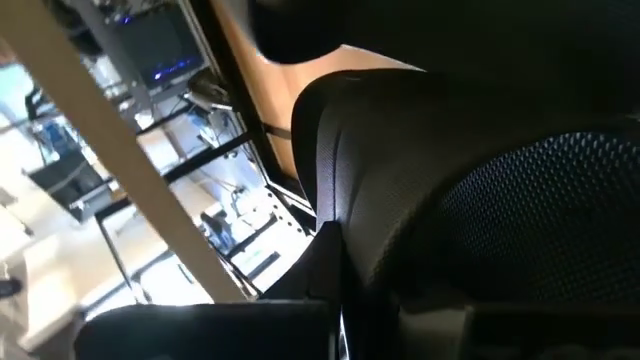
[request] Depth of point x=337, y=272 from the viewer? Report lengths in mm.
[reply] That's 70 mm.
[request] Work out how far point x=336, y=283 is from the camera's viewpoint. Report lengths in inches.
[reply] Depth: 2.6 in.
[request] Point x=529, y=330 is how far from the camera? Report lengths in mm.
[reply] About 36 mm from the camera.
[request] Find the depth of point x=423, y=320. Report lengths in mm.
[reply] Roughly 50 mm.
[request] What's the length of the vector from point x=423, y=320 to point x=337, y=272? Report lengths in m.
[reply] Around 0.024 m, point to point.
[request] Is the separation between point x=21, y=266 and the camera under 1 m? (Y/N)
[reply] N
